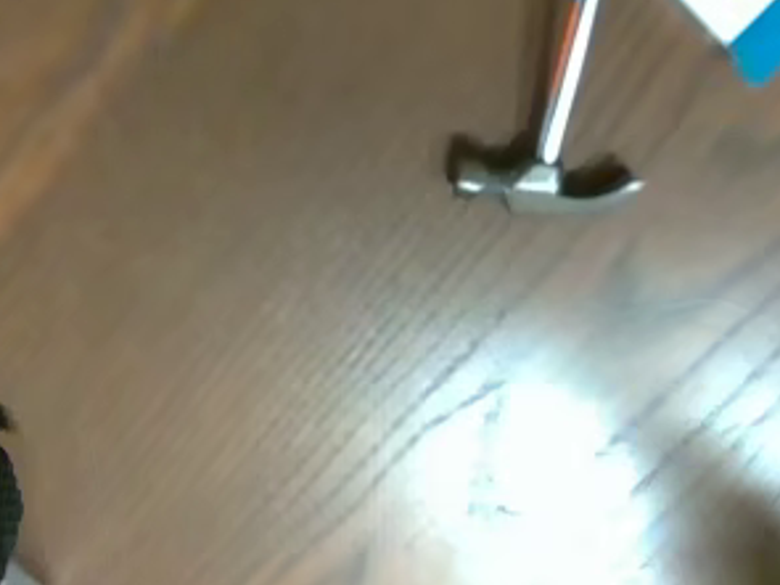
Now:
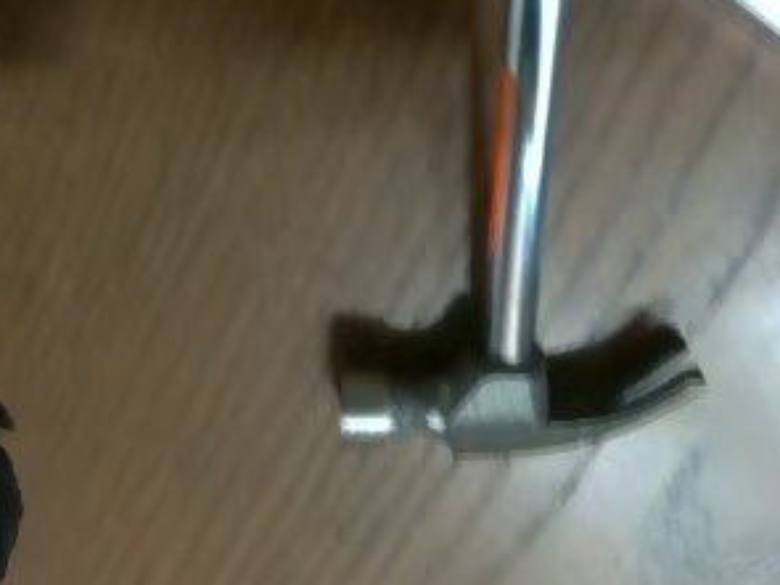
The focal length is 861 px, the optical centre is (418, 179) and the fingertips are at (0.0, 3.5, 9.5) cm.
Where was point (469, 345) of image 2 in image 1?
[525, 154]
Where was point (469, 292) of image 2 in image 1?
[527, 130]
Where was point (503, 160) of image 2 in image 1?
[563, 52]
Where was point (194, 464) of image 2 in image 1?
[361, 209]
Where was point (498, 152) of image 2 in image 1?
[560, 49]
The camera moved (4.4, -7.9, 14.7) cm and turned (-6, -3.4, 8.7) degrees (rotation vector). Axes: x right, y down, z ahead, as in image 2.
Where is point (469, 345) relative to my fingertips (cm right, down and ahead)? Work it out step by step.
Match in image 1: (525, 154)
Lens distortion: small
With the camera's turn undone = (525, 154) rotated by (6, 3.4, -8.7) degrees = (566, 43)
Parallax in y = 43 - 345 = -302 px
Pixels from centre = 43 - 179 = -136 px
Depth = (focal length × move down - pixels from centre × move ahead) / parallax = (861 × (-7.9) - (-136) × 14.7) / (-302) = (-6801.9 - (-1999.2)) / (-302) = -4802.7 / (-302) = 15.9 cm
Right of the camera = (x - centre x) × depth / focal length = (469 - 418) × 15.9 / 861 = 0.9 cm
Down from the camera = (y - centre y) × depth / focal length = (345 - 179) × 15.9 / 861 = 3.1 cm
Offset = (right, down, depth) - fingertips = (0.9, 3.1, 15.9) - (0.0, 3.5, 9.5) = (0.9, -0.4, 6.4) cm
Between the fingers? no
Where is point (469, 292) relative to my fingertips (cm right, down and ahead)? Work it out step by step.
Match in image 1: (527, 130)
Lens distortion: small
With the camera's turn undone = (527, 130) rotated by (6, 3.4, -8.7) degrees = (565, 18)
Parallax in y = 18 - 292 = -274 px
Pixels from centre = 18 - 179 = -161 px
Depth = (focal length × move down - pixels from centre × move ahead) / parallax = (861 × (-7.9) - (-161) × 14.7) / (-274) = (-6801.9 - (-2366.7)) / (-274) = -4435.2 / (-274) = 16.2 cm
Right of the camera = (x - centre x) × depth / focal length = (469 - 418) × 16.2 / 861 = 1.0 cm
Down from the camera = (y - centre y) × depth / focal length = (292 - 179) × 16.2 / 861 = 2.1 cm
Offset = (right, down, depth) - fingertips = (1.0, 2.1, 16.2) - (0.0, 3.5, 9.5) = (1.0, -1.4, 6.7) cm
Between the fingers? no
